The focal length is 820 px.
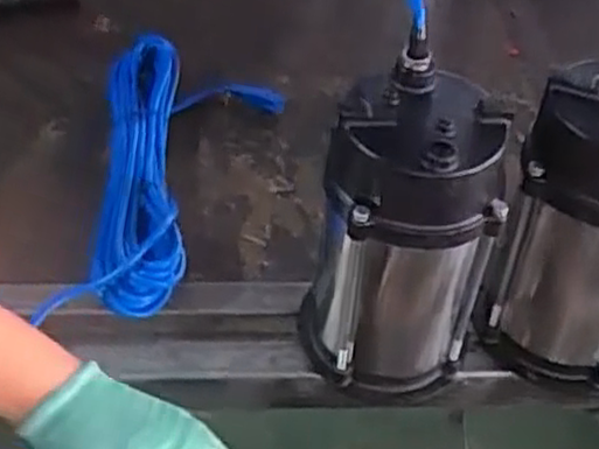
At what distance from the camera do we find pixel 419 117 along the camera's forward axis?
54.0cm

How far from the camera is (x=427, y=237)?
53.6 centimetres

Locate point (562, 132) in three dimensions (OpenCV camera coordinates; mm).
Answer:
(179, -64, 562)

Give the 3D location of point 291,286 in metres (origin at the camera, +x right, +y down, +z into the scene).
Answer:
(-0.008, 0.055, 0.756)

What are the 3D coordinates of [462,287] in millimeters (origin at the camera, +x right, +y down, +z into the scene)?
(123, 46, 628)

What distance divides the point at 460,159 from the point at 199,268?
13.00 inches

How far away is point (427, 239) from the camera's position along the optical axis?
21.12 inches

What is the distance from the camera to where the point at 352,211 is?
54.5 cm

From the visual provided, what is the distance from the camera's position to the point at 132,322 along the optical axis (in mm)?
747

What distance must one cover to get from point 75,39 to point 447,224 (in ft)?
2.038

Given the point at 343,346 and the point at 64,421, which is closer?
the point at 64,421

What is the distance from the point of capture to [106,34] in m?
0.981

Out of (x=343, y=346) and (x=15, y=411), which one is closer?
(x=15, y=411)

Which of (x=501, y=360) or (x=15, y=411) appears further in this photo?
(x=501, y=360)

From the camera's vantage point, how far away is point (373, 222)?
0.542m

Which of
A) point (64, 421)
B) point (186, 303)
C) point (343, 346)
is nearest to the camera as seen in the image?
point (64, 421)

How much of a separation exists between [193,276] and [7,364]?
1.041 ft

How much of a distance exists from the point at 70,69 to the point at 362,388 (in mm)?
527

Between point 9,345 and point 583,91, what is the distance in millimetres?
409

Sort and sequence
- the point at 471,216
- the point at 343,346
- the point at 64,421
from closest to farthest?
the point at 64,421
the point at 471,216
the point at 343,346

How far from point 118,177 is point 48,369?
34.6 centimetres

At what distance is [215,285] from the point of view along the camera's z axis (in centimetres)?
75.3

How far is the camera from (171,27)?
106.5 centimetres
